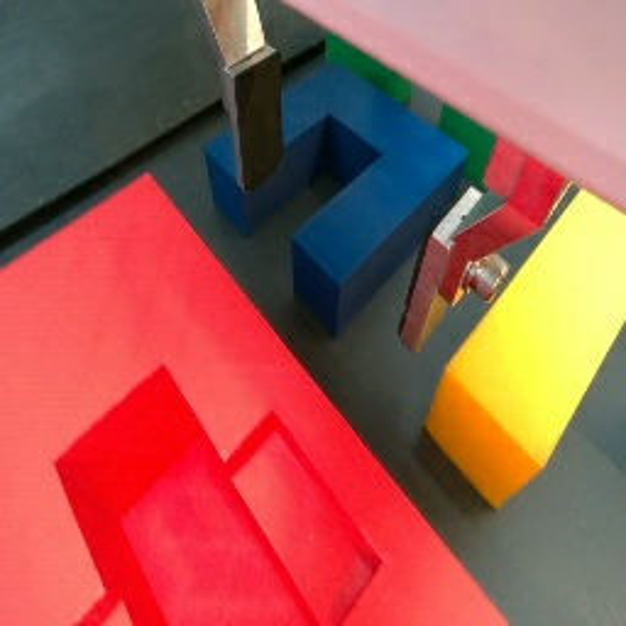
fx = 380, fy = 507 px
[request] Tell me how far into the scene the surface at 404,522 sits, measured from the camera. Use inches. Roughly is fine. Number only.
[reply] 4
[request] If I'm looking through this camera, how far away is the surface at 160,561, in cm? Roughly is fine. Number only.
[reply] 13
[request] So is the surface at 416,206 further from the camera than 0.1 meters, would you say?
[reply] yes
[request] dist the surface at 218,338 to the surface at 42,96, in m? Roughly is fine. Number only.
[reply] 0.18
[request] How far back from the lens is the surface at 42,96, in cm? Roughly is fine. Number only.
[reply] 21
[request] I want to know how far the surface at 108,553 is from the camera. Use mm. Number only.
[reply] 107
